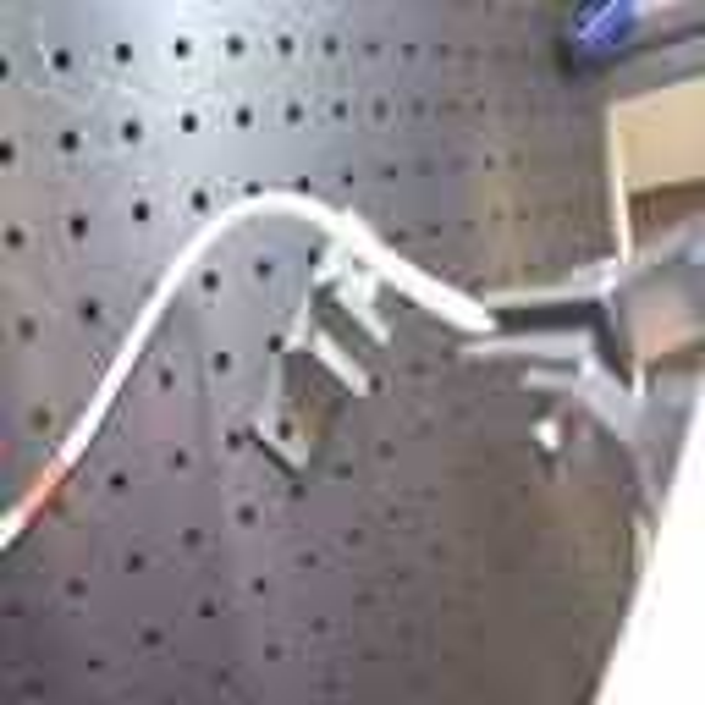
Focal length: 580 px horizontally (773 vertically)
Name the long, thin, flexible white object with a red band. A cable.
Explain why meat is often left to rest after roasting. Resting helps the meat hold on to more of its juices when it is cut.
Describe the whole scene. A dark gripper on the right holds the end of a white cable with a red band near its other visible end. The cable arches over a metal surface covered in a grid of holes. A light grey bracket with slots sits on the surface beneath the cable.
What's nearer the camera in this picture, the surface at (57, 393) or the surface at (559, 267)? the surface at (57, 393)
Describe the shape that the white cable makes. It bends in a smooth arch, rising from the lower left and curving back down toward the right.
